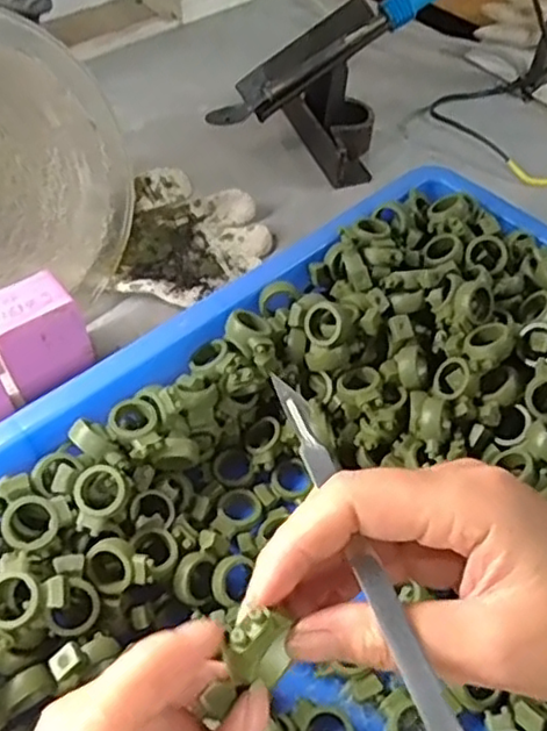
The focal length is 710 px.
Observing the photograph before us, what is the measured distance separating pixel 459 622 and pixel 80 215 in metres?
0.411

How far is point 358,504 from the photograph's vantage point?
0.222 meters

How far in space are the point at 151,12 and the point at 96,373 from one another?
0.644 metres

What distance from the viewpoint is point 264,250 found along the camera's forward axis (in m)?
0.584

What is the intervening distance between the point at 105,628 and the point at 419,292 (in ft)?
0.848

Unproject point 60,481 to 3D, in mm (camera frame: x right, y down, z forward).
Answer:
(-110, 60, 374)

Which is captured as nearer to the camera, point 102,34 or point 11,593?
point 11,593

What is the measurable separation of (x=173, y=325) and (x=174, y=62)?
490mm

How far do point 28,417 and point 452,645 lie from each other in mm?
266

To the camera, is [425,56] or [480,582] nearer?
[480,582]

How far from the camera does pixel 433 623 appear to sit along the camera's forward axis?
21.8 cm

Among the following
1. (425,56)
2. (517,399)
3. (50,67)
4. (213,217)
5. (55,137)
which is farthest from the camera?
(425,56)

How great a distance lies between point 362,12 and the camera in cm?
61.1

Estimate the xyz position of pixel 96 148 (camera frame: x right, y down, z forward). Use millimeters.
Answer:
(-123, -152, 500)

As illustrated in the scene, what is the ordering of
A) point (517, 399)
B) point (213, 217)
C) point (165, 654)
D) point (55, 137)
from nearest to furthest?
point (165, 654)
point (517, 399)
point (55, 137)
point (213, 217)

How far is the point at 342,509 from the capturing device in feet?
0.731

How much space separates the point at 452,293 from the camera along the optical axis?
42.1cm

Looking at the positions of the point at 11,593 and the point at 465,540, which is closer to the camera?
the point at 465,540

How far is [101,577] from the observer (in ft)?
1.212

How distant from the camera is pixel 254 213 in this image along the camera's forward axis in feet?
1.963

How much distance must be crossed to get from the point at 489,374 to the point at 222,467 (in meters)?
0.171

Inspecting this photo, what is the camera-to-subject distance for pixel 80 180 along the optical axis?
0.519 meters

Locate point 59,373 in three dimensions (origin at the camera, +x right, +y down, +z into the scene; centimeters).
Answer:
(-14.4, 0.5, 48.8)
